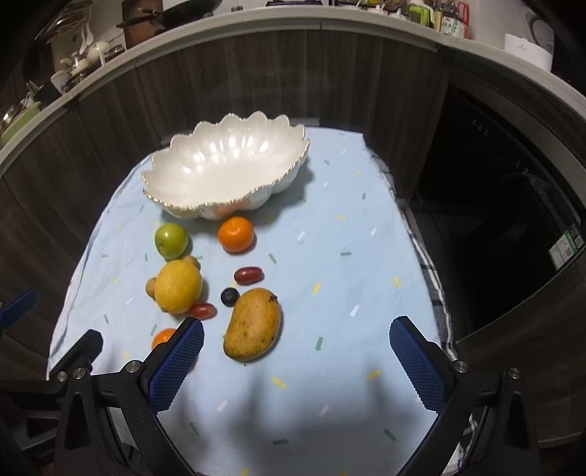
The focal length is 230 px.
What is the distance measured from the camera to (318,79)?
51.5cm

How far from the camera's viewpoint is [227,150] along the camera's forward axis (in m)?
0.41

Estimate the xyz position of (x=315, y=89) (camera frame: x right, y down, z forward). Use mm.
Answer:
(58, -484, 543)

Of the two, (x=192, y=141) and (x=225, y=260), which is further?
(x=192, y=141)

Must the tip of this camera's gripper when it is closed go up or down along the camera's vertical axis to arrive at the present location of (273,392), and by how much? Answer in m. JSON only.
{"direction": "down", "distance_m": 0.096}

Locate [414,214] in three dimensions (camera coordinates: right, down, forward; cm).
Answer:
(48.4, -15.6, 83.2)

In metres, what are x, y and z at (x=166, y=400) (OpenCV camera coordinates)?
(-0.050, 0.057, 0.062)

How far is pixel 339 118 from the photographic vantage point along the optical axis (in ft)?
2.04

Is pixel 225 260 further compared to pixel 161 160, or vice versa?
pixel 161 160

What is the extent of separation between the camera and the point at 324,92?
1.800 feet

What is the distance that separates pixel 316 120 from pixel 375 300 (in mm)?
621

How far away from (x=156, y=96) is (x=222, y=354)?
0.79 m

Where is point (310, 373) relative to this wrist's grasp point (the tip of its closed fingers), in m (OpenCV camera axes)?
(0.012, 0.079, 0.065)

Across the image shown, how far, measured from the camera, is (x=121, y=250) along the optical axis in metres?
0.28

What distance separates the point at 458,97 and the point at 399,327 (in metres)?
0.70

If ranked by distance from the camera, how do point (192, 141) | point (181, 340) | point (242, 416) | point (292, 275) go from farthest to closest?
point (192, 141) → point (292, 275) → point (242, 416) → point (181, 340)

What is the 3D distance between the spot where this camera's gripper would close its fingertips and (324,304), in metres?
0.11

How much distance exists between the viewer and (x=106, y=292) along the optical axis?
0.792 feet

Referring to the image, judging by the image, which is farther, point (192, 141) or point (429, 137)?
point (429, 137)

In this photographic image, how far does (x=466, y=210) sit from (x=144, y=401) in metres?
0.73

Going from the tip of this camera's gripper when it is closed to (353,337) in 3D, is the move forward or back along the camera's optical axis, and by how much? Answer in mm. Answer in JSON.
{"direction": "forward", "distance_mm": 84}

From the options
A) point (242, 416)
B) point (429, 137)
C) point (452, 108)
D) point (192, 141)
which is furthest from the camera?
point (429, 137)

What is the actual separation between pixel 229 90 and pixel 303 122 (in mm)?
260

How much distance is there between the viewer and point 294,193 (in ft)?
1.12

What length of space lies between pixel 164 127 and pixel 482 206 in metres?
1.03

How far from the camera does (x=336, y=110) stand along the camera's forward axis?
1.963 feet

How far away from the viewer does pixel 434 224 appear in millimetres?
687
